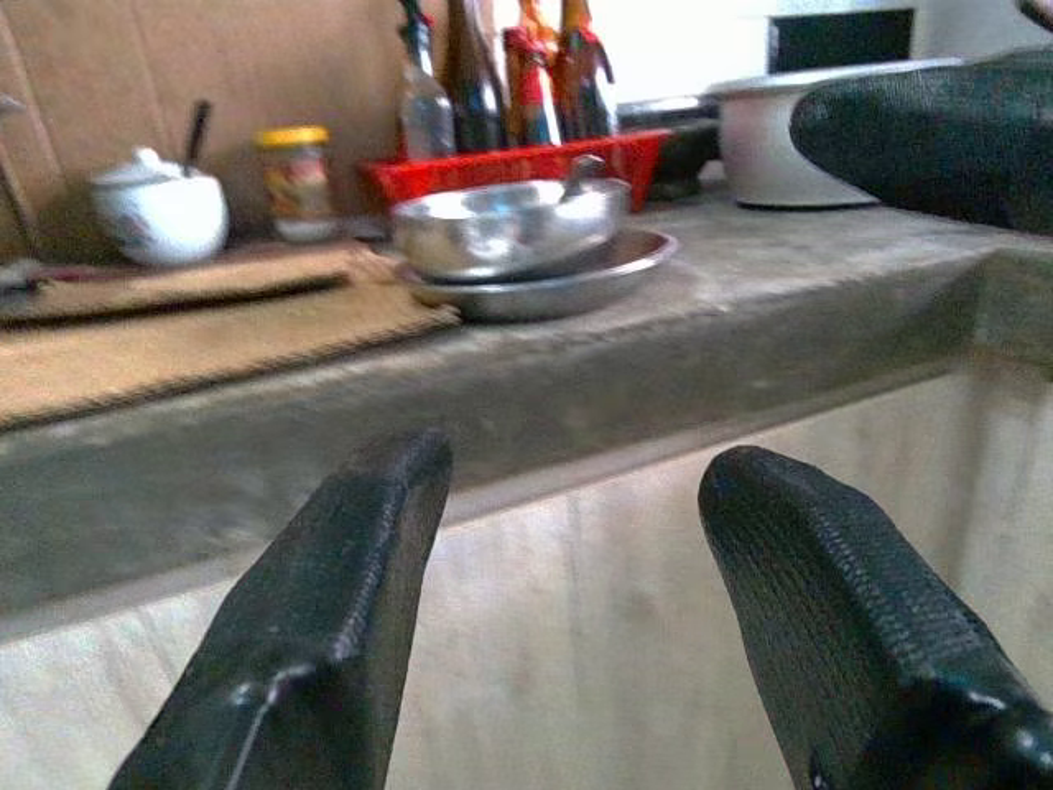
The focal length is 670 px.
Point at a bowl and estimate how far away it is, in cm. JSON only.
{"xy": [502, 231], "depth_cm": 35.2}
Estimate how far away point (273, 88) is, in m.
0.741
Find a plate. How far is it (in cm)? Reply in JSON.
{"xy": [604, 280], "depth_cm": 36.2}
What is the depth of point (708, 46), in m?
0.920
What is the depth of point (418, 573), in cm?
8.4
